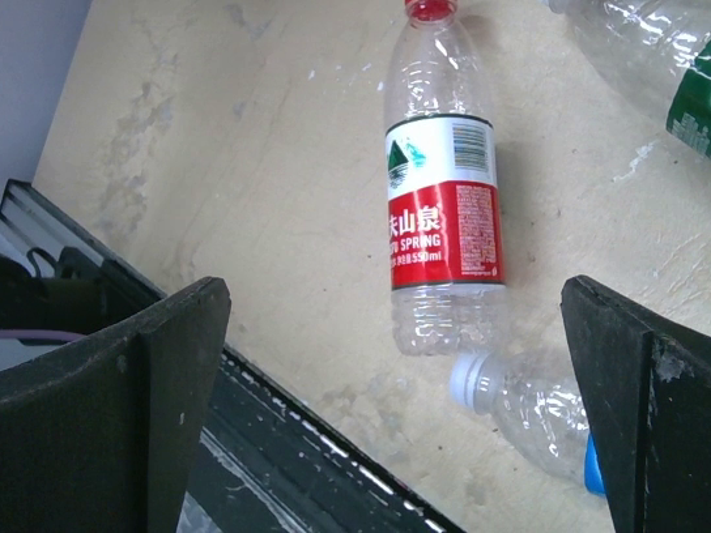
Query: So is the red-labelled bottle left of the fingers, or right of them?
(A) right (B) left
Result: A
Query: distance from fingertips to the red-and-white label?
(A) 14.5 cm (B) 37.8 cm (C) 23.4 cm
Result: A
